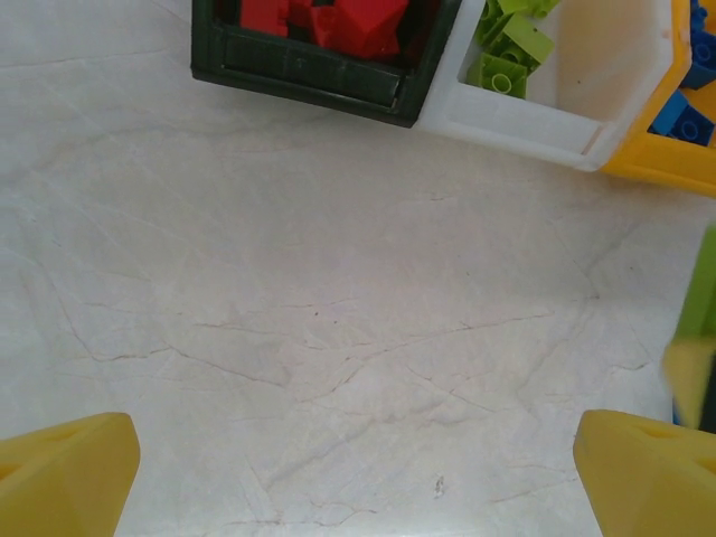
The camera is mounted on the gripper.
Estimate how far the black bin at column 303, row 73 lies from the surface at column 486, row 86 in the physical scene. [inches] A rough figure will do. 5 inches
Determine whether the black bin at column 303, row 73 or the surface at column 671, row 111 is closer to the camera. The black bin at column 303, row 73, it seems.
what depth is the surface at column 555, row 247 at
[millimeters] It's roughly 285 millimeters from the lens.
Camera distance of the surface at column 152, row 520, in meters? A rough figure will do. It's about 0.21 meters away.
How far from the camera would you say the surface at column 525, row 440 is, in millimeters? Roughly 259 millimeters.
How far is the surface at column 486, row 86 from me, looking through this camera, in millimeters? Around 267 millimeters.
